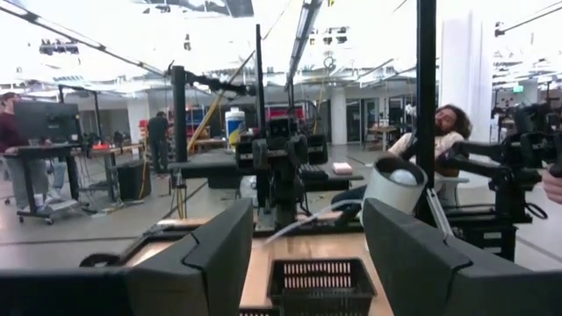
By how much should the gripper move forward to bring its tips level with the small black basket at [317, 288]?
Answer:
29.5 centimeters
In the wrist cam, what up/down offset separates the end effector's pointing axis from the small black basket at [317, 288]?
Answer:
32.6 centimeters down
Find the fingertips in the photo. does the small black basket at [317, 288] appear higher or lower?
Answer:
lower
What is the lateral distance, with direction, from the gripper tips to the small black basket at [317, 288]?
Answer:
4.8 centimeters to the right
